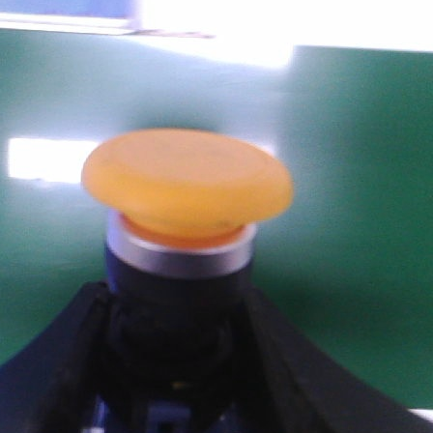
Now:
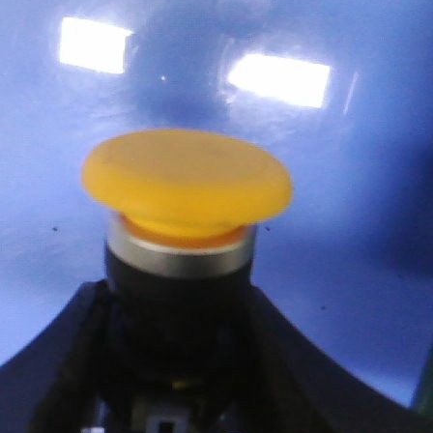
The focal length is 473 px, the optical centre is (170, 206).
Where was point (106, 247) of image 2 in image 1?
on the gripper
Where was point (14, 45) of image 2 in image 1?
out of view
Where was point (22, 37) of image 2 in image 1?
out of view
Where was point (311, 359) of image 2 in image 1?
on the gripper
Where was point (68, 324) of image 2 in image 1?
on the gripper
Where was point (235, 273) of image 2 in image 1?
on the gripper
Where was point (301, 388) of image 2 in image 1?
on the gripper
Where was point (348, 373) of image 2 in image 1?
on the gripper
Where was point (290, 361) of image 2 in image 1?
on the gripper
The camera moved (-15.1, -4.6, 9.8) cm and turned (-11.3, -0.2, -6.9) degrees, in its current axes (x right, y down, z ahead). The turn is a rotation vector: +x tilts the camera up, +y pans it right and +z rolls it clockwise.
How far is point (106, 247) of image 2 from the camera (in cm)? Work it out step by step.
In image 1: it moves with the camera, so can't triangulate
Depth ≈ 10.4 cm
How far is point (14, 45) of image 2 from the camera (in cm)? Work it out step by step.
In image 1: out of view, so can't triangulate
Depth ≈ 15.8 cm
